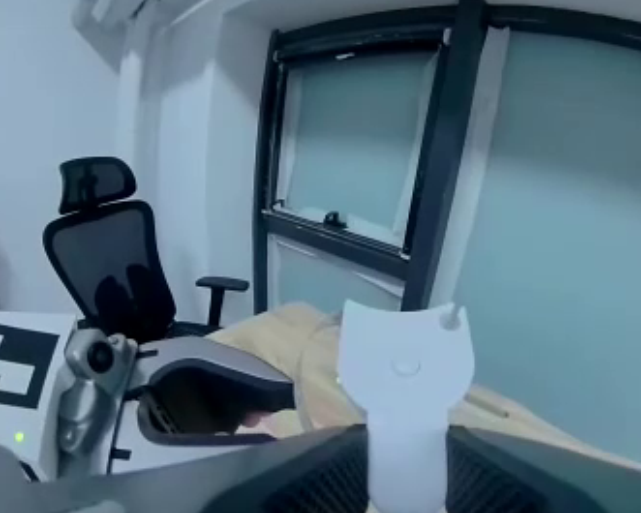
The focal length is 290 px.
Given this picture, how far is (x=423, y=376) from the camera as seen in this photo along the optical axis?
101mm

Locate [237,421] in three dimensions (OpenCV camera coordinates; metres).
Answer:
(-0.064, 0.113, 0.194)

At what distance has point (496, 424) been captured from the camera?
488mm

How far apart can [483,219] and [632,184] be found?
1.502 feet

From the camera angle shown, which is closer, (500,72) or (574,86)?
(574,86)

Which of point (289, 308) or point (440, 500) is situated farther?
point (289, 308)

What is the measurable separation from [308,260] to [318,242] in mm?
157

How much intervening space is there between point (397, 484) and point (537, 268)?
34.75 inches

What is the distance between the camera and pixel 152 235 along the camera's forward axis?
50.00 inches

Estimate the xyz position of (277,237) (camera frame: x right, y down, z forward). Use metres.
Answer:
(-0.214, -0.097, 1.512)

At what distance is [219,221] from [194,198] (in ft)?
0.52

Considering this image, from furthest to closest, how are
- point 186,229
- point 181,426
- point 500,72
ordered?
point 186,229 → point 500,72 → point 181,426

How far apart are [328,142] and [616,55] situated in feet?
3.49

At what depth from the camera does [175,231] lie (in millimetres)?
1606

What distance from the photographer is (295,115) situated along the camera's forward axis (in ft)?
4.35

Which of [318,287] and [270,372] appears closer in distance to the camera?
[270,372]

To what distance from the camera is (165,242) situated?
5.780 feet

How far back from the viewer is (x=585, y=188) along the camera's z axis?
22.86 inches

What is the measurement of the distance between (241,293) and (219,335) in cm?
76.0

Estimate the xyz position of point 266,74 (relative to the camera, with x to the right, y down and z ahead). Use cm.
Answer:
(-27.8, -81.7, 126.7)

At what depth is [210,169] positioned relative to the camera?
4.161 ft

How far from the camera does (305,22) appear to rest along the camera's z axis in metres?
1.07

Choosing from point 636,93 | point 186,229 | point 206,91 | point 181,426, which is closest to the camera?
point 181,426
